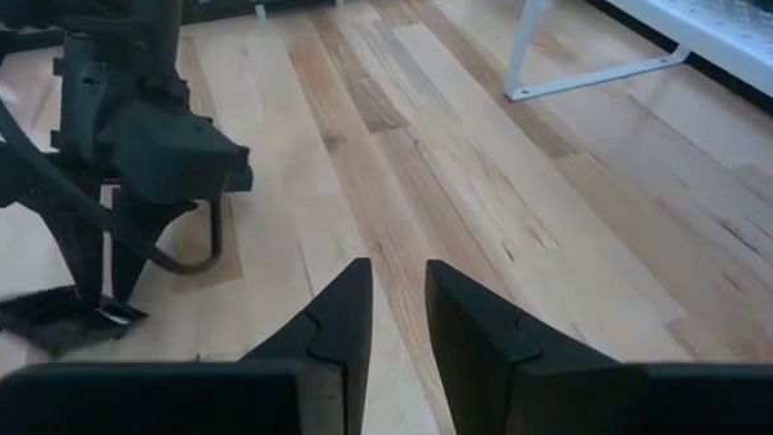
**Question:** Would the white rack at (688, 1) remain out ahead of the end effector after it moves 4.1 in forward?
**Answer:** Yep

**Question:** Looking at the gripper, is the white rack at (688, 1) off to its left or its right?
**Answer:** Right

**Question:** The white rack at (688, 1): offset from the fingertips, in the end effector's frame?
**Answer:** Right 7.1 in; up 3.2 in; forward 6.8 in

